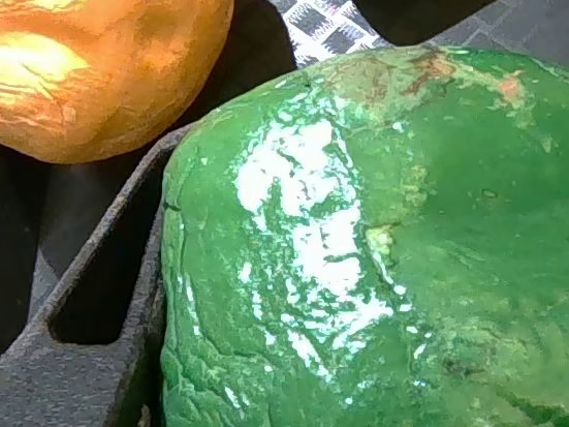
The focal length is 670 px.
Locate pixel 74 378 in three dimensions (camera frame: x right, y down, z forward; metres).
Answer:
(-0.023, 0.018, 0.079)

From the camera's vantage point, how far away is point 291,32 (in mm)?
174

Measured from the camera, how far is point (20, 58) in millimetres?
131

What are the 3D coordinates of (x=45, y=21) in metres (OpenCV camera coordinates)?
(-0.044, -0.036, 0.128)

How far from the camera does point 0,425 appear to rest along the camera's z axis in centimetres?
7.4

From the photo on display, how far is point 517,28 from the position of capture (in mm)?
159

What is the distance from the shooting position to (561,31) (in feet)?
0.512

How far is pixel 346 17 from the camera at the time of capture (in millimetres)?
172

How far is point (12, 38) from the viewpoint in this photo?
0.428 ft

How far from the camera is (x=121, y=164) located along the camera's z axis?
17.4cm

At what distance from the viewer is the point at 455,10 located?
0.166 metres
